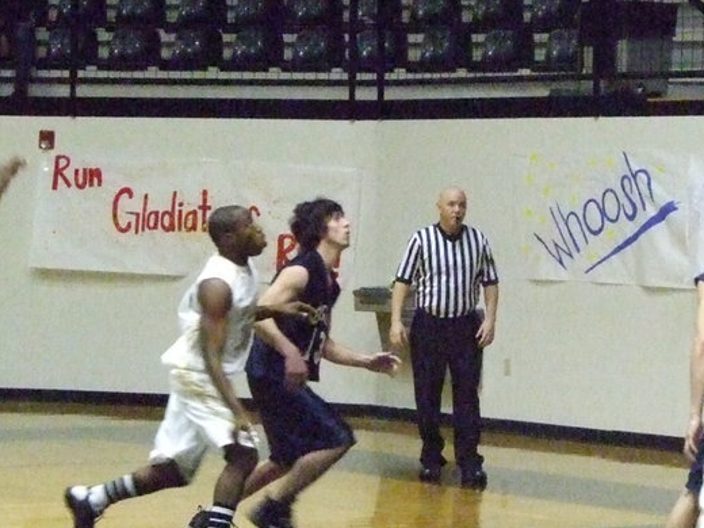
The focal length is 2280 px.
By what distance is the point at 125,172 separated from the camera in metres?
20.1

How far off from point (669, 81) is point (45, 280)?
616 centimetres

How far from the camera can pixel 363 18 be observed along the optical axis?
20743 millimetres

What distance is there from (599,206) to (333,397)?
343 centimetres

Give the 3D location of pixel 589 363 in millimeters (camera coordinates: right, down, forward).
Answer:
(1847, 773, 17689)

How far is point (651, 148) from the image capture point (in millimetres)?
17201

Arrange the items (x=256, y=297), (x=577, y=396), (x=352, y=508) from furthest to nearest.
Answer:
(x=577, y=396)
(x=352, y=508)
(x=256, y=297)

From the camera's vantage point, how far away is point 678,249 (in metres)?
16.9

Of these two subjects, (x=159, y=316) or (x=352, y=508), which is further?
(x=159, y=316)

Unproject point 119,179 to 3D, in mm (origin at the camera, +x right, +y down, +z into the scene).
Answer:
(-2039, -745, 20054)

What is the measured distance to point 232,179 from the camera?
64.7ft

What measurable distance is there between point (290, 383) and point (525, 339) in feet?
23.6

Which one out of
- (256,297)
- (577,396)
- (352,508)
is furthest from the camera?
(577,396)

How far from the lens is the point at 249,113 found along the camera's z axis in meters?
19.7

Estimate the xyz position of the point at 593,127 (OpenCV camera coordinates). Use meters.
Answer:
(1.88, -1.06, 17.63)

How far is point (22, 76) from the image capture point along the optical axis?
20699 millimetres

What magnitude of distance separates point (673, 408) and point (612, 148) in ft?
6.78

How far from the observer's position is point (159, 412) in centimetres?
2002

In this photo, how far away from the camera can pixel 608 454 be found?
1706 centimetres

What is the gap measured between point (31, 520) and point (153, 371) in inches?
300

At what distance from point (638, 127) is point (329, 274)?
20.6 feet

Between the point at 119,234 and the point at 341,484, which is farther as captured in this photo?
the point at 119,234

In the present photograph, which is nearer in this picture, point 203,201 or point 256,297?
point 256,297
